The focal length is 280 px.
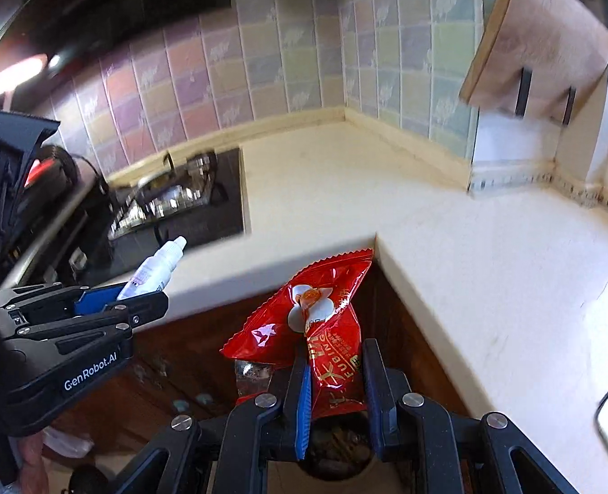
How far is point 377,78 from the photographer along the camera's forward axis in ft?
1.944

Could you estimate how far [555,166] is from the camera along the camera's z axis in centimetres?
41.7

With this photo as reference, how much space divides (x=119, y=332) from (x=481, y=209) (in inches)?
18.80

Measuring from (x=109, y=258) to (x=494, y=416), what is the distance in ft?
1.836

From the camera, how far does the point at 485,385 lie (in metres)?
0.190

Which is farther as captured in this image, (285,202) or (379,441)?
(285,202)

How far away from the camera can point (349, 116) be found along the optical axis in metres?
0.799

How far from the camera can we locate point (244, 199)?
48.8 cm

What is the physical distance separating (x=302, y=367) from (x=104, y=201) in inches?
32.62

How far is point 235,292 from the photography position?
1.252 feet

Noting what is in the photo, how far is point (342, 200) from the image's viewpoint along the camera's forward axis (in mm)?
441

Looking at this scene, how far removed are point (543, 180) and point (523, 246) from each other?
308mm

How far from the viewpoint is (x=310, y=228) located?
1.303ft

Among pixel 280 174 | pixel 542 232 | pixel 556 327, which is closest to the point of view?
pixel 556 327

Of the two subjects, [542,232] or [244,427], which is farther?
[542,232]

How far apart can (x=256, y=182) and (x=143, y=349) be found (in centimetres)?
38.3

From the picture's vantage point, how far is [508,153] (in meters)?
0.427

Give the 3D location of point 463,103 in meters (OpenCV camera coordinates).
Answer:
(0.256, -0.252, 0.371)

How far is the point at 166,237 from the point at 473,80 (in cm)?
53.3

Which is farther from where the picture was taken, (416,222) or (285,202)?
(285,202)

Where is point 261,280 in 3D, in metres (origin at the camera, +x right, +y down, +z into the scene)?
(-0.058, 0.045, 0.378)

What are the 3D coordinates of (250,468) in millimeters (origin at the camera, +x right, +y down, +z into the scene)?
(-14, 48, 47)

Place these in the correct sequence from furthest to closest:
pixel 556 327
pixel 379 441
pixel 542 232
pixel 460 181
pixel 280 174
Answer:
pixel 280 174, pixel 460 181, pixel 542 232, pixel 556 327, pixel 379 441
